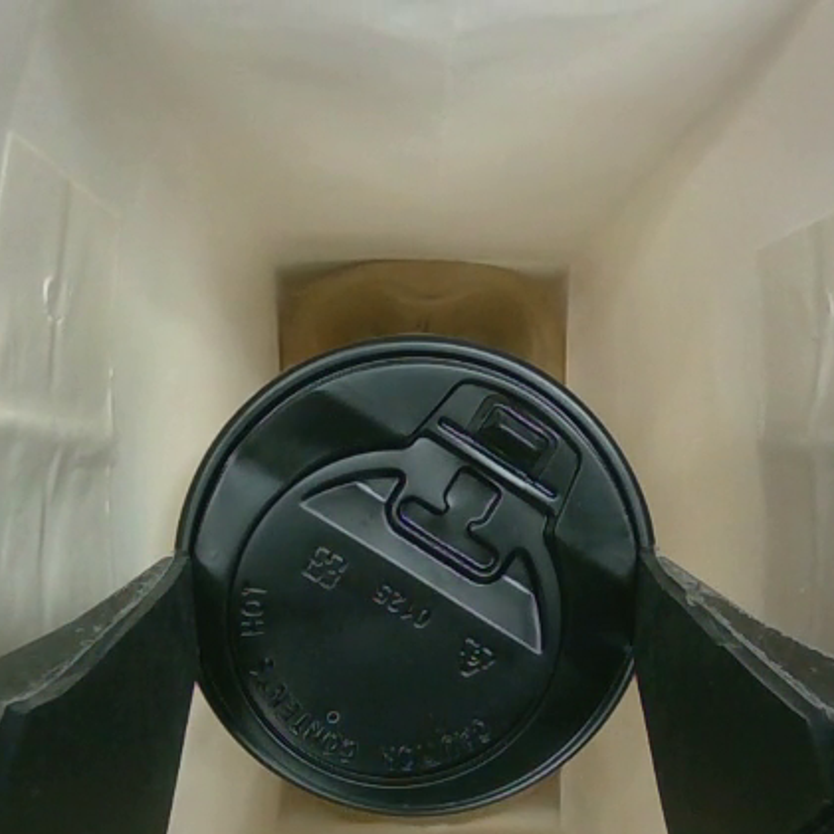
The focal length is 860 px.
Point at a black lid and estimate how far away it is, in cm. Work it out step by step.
Location: (417, 533)
Edges: (372, 808), (446, 340)
Span in pixels = √((446 − 372)² + (808 − 340)²) = 474 px
Real span ≈ 8.2 cm
Depth = focal length × real span ÷ span in pixels = 860 × 8.2 ÷ 474 = 14.9 cm
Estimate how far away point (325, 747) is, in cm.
14.9
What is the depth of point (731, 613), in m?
0.115
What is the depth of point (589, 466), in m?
0.147
